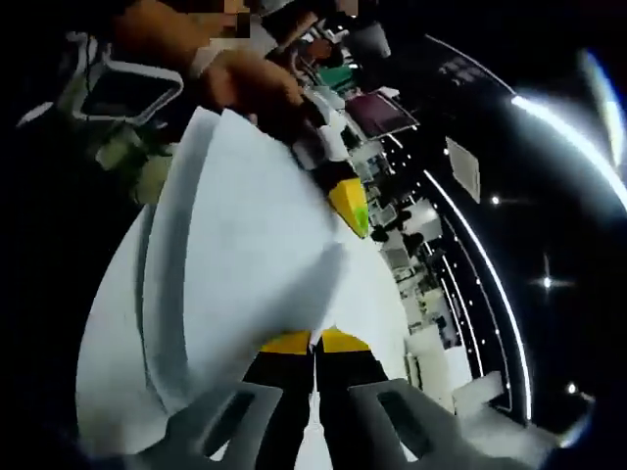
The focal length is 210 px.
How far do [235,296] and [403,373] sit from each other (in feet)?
2.045

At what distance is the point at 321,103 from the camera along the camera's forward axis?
18.4 cm

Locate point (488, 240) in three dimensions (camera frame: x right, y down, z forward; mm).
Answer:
(3514, 47, 3062)

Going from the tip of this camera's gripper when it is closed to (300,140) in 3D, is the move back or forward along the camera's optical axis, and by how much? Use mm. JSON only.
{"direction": "forward", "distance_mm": 34}

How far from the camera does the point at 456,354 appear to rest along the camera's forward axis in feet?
2.368

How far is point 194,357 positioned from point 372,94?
1081 mm

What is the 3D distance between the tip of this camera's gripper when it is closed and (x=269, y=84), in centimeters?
19.7

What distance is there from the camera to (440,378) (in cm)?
51.5

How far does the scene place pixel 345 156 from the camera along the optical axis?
162 millimetres

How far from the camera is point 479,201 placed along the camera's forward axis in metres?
2.565

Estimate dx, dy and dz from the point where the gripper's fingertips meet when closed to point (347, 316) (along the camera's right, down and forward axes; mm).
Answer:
(37, 59, 154)

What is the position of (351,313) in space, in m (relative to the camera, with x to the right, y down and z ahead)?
(0.057, 0.116, 0.298)

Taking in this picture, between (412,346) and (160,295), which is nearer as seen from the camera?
(160,295)

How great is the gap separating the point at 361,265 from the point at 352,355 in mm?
412

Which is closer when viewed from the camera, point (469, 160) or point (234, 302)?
point (234, 302)

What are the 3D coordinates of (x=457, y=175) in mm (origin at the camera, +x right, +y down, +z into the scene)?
(2676, -1170, 3063)

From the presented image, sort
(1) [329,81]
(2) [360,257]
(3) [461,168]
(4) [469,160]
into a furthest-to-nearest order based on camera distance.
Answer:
(3) [461,168], (4) [469,160], (1) [329,81], (2) [360,257]

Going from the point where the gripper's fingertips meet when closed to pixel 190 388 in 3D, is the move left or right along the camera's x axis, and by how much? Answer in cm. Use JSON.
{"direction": "left", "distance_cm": 7.1}

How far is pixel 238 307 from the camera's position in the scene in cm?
9.2

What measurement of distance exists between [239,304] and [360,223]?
0.108m

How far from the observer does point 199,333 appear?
0.247 ft

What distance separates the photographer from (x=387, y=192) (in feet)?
14.302

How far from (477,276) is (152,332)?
5.877 m

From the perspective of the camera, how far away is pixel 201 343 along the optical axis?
0.074 metres

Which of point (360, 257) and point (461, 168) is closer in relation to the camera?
point (360, 257)

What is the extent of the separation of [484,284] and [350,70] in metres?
5.296

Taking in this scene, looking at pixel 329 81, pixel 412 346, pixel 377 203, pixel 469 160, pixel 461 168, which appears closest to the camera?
pixel 412 346
